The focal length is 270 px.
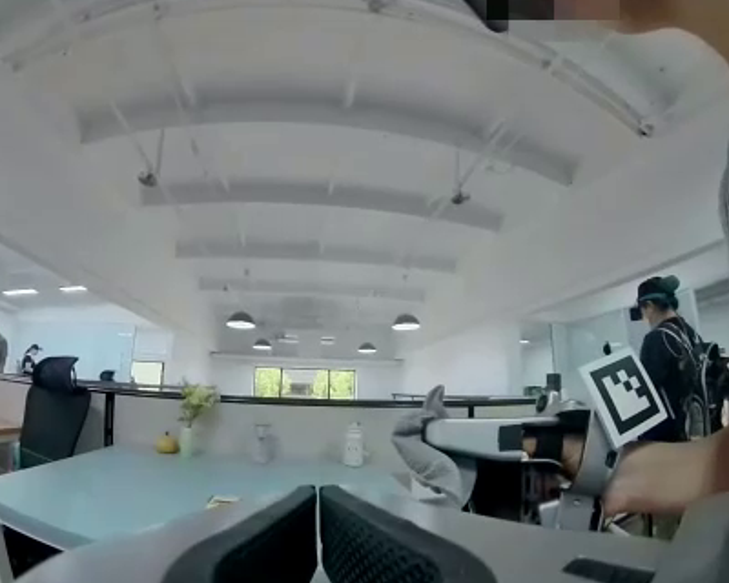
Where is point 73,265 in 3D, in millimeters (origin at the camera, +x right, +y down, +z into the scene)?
(-2977, -465, 1975)

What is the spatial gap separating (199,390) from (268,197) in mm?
3329

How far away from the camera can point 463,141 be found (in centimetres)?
286.6

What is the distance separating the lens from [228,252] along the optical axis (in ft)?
15.502

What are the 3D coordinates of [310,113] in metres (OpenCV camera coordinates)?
(-0.453, -1.741, 2.512)

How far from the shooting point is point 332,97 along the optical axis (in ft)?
8.231

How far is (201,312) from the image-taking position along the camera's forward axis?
550.9cm

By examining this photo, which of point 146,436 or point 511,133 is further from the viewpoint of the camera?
point 511,133

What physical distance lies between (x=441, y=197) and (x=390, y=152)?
1185 millimetres

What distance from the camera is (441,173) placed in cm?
358.9

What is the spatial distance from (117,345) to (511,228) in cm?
720.8

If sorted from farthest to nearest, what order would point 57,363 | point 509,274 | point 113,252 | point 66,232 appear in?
point 509,274, point 113,252, point 66,232, point 57,363

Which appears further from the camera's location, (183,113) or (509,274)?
(509,274)

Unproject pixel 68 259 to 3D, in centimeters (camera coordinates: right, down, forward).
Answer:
(-295.6, -51.9, 189.4)

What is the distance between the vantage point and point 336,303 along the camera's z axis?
635.5 centimetres

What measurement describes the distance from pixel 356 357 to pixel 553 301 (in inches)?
161.61

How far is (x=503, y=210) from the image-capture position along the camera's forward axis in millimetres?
4232

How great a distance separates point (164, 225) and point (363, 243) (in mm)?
3419

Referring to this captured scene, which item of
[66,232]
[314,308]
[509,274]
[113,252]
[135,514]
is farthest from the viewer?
[314,308]

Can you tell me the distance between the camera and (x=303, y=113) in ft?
8.186

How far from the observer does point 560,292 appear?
3.464m

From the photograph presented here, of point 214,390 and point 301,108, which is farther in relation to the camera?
point 301,108

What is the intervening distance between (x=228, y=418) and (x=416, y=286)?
219.03 inches
